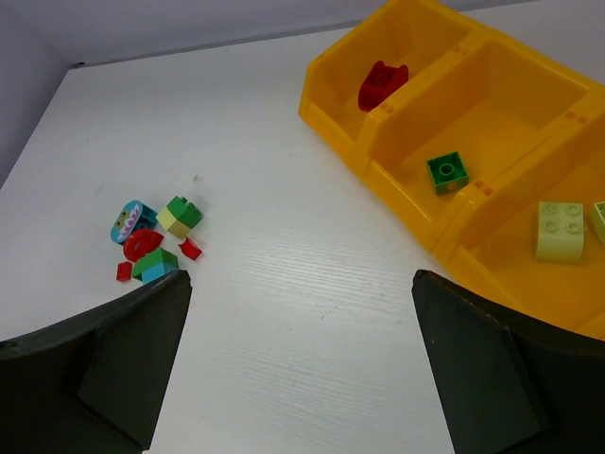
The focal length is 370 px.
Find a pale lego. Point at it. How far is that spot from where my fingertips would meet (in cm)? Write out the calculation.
Where the fingertips would meet: pixel (299, 277), depth: about 14.9 cm
Pale lego: pixel (560, 230), depth: about 30.0 cm
Forward = object depth - fingertip depth = 30.0 - 14.9 = 15.1 cm
Right of the fingertips: about 21.2 cm
Down from the fingertips: about -1.7 cm
Straight-line distance = sqrt(forward^2 + right^2 + down^2) = sqrt(15.1^2 + 21.2^2 + (-1.7)^2) = 26.1 cm
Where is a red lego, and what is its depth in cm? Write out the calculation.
Location: (381, 83)
Opposite edges: (357, 105), (395, 67)
Size in pixels = sqrt((395 - 357)^2 + (105 - 67)^2) = 54 px
Actual size: about 5.8 cm
Depth = focal length * actual size / size in pixels = 370 * 5.8 / 54 = 39.7 cm
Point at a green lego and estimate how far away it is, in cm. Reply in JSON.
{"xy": [446, 171], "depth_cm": 36.5}
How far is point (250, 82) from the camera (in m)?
0.559
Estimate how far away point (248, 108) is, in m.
0.538
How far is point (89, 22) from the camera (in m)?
0.716
